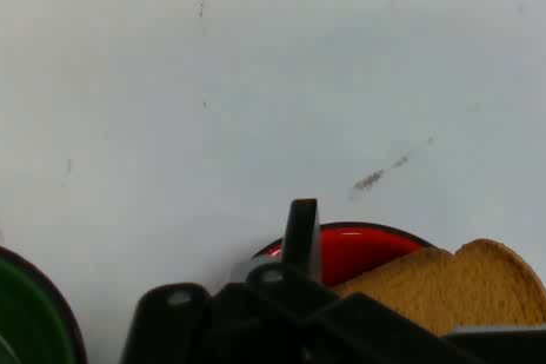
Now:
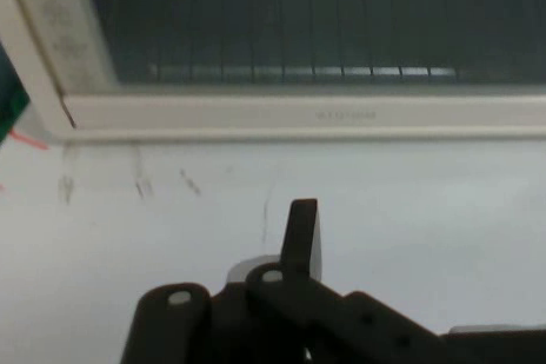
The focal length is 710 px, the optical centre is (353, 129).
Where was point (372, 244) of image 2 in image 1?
[324, 19]
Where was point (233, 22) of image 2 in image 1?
out of view
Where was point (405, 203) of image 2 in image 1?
out of view
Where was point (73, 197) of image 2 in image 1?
out of view
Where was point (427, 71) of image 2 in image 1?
out of view
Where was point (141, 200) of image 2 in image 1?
out of view
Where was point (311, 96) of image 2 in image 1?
out of view
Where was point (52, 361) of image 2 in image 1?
out of view
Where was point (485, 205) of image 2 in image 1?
out of view
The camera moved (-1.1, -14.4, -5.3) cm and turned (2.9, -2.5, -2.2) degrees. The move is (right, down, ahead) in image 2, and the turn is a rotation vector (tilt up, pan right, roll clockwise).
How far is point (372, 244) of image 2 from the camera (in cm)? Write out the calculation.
In image 1: (324, 19)
Lens distortion: small
Corrected for the turn = (324, 19) rotated by (-2.9, 2.5, 2.2) degrees = (359, 55)
Disparity in y = 55 − 244 = -189 px
Pixels from centre = 55 − 129 = -74 px
Depth = (focal length × move down − pixels from centre × move ahead) ÷ disparity = (710 × (-14.4) − (-74) × (-5.3)) ÷ (-189) = (-10224 − 392.2) ÷ (-189) = -10616.2 ÷ (-189) = 56.2 cm
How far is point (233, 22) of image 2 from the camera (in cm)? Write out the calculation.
In image 1: out of view, so can't triangulate
Depth ≈ 59.5 cm
